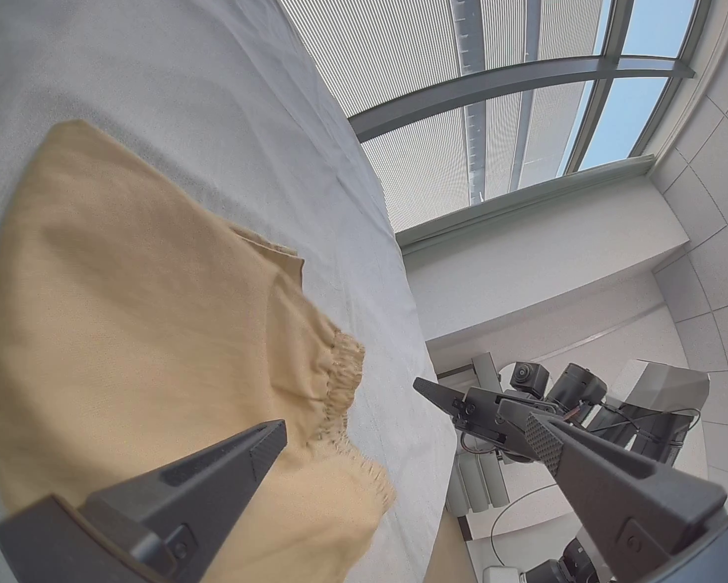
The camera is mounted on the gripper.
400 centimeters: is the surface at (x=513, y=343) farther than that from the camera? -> No
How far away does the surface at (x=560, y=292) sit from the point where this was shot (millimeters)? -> 1615 millimeters from the camera.
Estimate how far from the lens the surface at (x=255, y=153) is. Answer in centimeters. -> 26.0 centimeters or so.
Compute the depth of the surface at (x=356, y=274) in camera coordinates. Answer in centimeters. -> Depth: 46.2 centimeters.
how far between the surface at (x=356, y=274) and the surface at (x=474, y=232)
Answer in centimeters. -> They're about 178.1 centimeters apart.
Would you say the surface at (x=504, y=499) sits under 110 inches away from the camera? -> Yes
